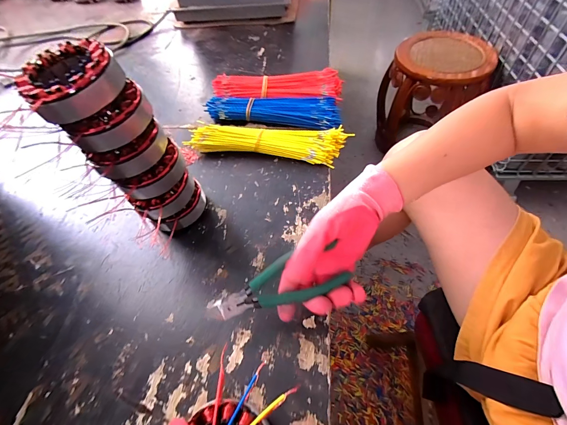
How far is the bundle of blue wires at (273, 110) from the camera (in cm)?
54.5
